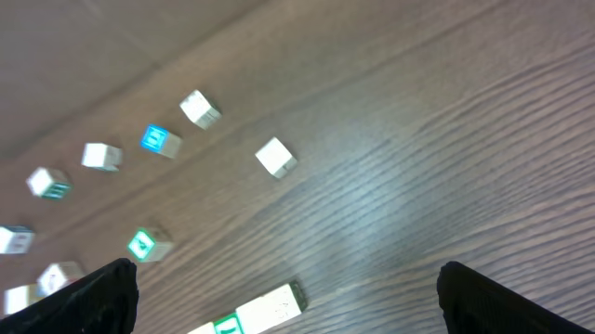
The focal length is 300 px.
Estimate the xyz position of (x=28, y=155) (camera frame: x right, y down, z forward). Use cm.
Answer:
(-41.7, -1.6, 46.7)

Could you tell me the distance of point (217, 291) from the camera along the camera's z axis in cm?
33.8

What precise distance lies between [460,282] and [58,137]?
1.843 ft

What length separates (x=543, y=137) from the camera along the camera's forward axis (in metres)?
0.289

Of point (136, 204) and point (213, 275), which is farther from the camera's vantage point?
point (136, 204)

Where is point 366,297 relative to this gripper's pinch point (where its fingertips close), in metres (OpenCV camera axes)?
(0.071, 0.096, 0.202)

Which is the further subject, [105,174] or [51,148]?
[51,148]

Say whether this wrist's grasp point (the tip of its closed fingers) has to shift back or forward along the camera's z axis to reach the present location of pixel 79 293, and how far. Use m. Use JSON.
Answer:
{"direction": "back", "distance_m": 0.024}

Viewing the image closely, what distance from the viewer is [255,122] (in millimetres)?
374

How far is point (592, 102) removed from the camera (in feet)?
0.935

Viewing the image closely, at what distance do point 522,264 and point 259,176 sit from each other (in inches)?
10.73

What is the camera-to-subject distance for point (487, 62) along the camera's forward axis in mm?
318

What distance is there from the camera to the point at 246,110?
15.01 inches

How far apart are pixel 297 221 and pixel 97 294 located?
0.264 m

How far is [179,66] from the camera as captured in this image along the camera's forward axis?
1.402 feet

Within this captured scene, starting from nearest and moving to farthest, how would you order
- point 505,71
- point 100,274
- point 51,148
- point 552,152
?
point 100,274 < point 552,152 < point 505,71 < point 51,148

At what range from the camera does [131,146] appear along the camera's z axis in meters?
0.418

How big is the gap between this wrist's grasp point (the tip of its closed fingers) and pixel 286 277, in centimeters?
24.3

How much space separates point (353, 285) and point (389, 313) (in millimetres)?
41

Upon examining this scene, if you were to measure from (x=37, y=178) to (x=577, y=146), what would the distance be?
2.072 feet

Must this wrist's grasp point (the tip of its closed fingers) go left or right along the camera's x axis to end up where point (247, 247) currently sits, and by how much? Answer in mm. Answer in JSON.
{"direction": "left", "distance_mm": 53}

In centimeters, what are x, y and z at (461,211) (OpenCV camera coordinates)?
(16.3, 4.6, 29.3)

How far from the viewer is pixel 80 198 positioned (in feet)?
1.380

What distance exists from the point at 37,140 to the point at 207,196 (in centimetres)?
32.4

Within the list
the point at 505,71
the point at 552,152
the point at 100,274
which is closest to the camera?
the point at 100,274

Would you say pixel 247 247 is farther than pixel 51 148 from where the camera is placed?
No

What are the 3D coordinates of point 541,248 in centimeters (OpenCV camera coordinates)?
(22.3, 7.5, 26.9)
